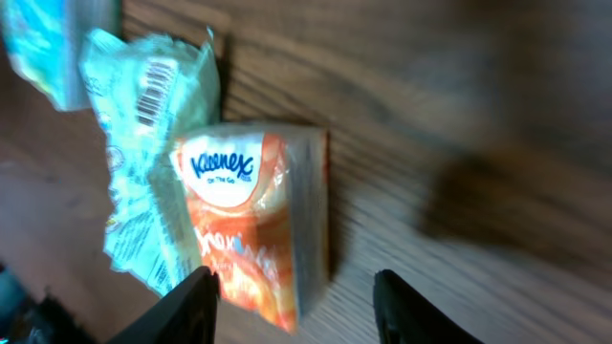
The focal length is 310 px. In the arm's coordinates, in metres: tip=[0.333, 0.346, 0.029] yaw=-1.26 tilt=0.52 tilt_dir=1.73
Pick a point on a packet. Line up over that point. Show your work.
Packet: pixel (250, 167)
Spot straight below the gripper: (345, 233)
Gap right in the picture: about -0.022 m
Gap up in the picture: about 0.032 m
Picture right, in the arm's axes = (cos(yaw), sin(yaw)) = (cos(-1.26), sin(-1.26)) = (0.306, -0.952)
Picture up, in the arm's axes = (-sin(yaw), cos(yaw)) = (0.952, 0.306)
Move = gap right * picture right + gap up * picture up = -0.022 * (0.306, -0.952) + 0.032 * (0.952, 0.306) = (0.024, 0.031) m
Goal = tip + move = (0.333, 0.346) + (0.024, 0.031) = (0.357, 0.377) m
Length of the move = sqrt(0.024^2 + 0.031^2) = 0.039 m
Lined up to begin with (within 0.02 m)? 0.039 >= 0.02, so no
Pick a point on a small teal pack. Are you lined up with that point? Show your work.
Small teal pack: pixel (48, 24)
Spot straight below the gripper: (345, 233)
Gap right in the picture: about -0.129 m
Gap up in the picture: about 0.078 m
Picture right, in the arm's axes = (cos(yaw), sin(yaw)) = (cos(-1.26), sin(-1.26)) = (0.306, -0.952)
Picture up, in the arm's axes = (-sin(yaw), cos(yaw)) = (0.952, 0.306)
Move = gap right * picture right + gap up * picture up = -0.129 * (0.306, -0.952) + 0.078 * (0.952, 0.306) = (0.035, 0.147) m
Goal = tip + move = (0.333, 0.346) + (0.035, 0.147) = (0.368, 0.493) m
Length of the move = sqrt(0.035^2 + 0.147^2) = 0.151 m
Lined up (within 0.02 m)? 0.151 >= 0.02, so no
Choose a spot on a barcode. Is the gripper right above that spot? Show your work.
Barcode: pixel (160, 73)
Spot straight below the gripper: (345, 233)
Gap right in the picture: about -0.067 m
Gap up in the picture: about 0.059 m
Picture right, in the arm's axes = (cos(yaw), sin(yaw)) = (cos(-1.26), sin(-1.26)) = (0.306, -0.952)
Picture up, in the arm's axes = (-sin(yaw), cos(yaw)) = (0.952, 0.306)
Move = gap right * picture right + gap up * picture up = -0.067 * (0.306, -0.952) + 0.059 * (0.952, 0.306) = (0.036, 0.082) m
Goal = tip + move = (0.333, 0.346) + (0.036, 0.082) = (0.369, 0.428) m
Length of the move = sqrt(0.036^2 + 0.082^2) = 0.090 m
Lined up (within 0.02 m)? 0.090 >= 0.02, so no
